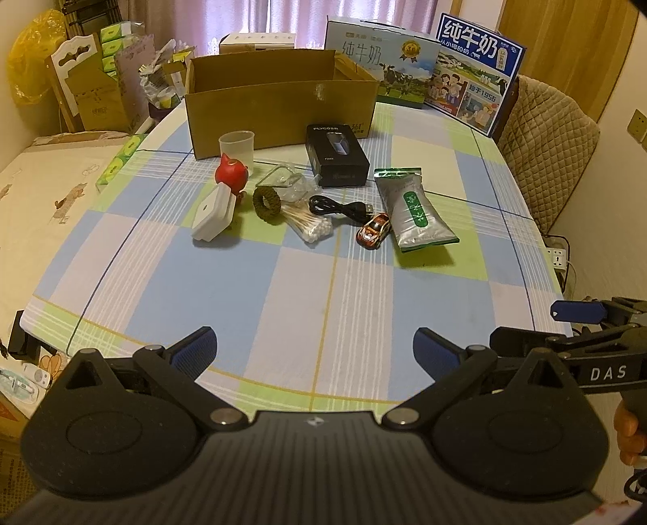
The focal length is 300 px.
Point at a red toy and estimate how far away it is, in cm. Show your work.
Location: (231, 175)
Endpoints: (224, 184), (240, 160)
Size in the image = √((240 - 224)² + (184 - 160)²) = 29 px
True size ≈ 3.6 cm
Distance from the camera = focal length · true size / size in the image = 300 · 3.6 / 29 = 37.2 cm
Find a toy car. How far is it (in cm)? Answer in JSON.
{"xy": [374, 230], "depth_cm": 39.8}
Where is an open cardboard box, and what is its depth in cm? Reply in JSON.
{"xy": [279, 109], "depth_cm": 45.9}
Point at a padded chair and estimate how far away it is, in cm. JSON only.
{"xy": [550, 154], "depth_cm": 74.4}
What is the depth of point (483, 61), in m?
0.548
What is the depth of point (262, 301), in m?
0.330
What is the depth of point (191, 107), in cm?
39.5
